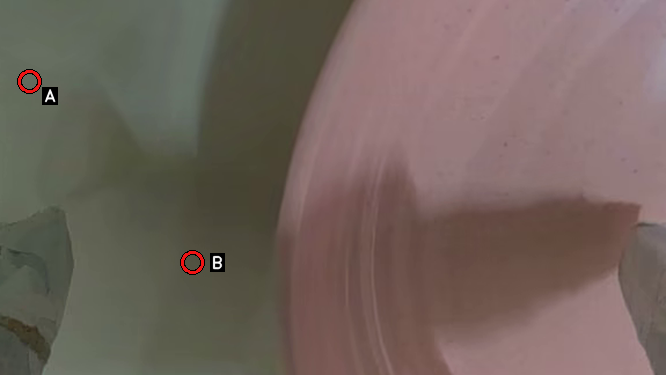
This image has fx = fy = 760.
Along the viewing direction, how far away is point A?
12.6cm.

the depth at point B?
14.2cm.

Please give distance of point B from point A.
4.3cm.

